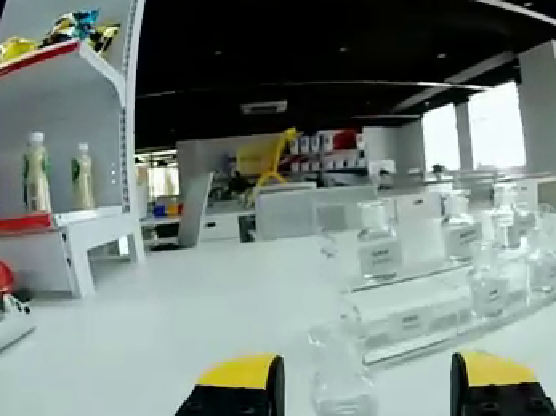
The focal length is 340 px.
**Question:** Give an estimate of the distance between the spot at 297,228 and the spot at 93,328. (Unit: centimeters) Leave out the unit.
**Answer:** 83.1

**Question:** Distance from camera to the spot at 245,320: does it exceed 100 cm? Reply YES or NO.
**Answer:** NO

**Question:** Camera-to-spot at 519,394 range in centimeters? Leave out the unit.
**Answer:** 5.7

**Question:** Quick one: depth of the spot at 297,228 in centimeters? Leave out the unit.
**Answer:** 118.4

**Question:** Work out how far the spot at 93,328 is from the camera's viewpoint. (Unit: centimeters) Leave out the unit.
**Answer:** 44.5

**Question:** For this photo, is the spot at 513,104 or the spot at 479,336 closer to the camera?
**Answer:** spot at 479,336

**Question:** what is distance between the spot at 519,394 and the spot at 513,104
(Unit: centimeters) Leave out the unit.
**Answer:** 561.7

